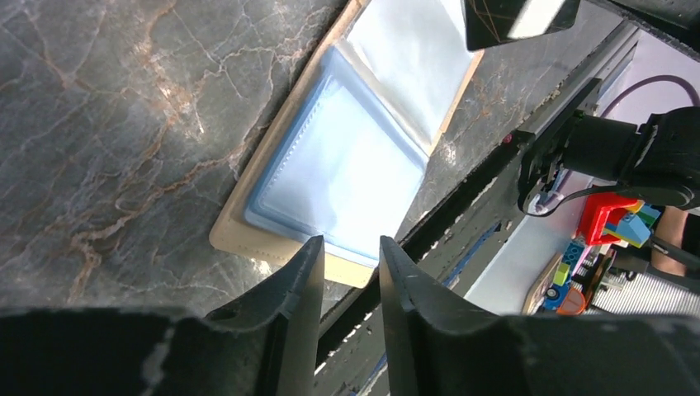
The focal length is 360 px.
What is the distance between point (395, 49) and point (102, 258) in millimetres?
126

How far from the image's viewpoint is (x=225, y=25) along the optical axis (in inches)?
4.07

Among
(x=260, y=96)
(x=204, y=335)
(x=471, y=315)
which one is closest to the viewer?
(x=204, y=335)

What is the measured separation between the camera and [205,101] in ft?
0.351

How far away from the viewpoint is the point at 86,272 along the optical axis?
100mm

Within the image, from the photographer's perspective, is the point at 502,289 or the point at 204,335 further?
the point at 502,289

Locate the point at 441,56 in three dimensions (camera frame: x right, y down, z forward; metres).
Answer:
(0.041, -0.069, 0.173)

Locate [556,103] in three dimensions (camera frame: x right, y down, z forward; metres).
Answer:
(0.209, -0.100, 0.370)

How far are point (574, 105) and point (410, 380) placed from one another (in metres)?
0.426

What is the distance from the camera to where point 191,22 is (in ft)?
0.317

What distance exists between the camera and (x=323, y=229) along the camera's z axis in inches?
6.14

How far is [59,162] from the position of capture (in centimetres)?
8.7

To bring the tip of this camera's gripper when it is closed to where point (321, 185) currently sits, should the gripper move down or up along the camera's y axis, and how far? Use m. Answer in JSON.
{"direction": "up", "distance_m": 0.024}

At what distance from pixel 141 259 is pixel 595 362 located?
11.9 centimetres

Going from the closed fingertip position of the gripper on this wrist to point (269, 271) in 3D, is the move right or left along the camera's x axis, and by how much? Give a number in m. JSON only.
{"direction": "left", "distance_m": 0.035}

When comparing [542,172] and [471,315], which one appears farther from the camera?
[542,172]

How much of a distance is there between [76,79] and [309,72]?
0.068 metres

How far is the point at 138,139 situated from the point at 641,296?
201.90 inches

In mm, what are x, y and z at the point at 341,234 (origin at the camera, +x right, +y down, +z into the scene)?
(-7, 16, 166)

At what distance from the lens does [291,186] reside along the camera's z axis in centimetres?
13.1

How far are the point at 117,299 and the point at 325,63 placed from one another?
0.103m

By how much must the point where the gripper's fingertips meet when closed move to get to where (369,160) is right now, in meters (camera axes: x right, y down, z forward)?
(0.008, -0.036, 0.009)

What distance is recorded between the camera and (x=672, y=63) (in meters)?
0.542

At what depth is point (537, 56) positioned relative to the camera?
0.283 m

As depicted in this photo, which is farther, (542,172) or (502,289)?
(502,289)

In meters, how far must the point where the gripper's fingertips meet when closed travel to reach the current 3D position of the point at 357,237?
0.027

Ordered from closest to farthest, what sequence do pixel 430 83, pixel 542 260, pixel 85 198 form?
pixel 85 198
pixel 430 83
pixel 542 260
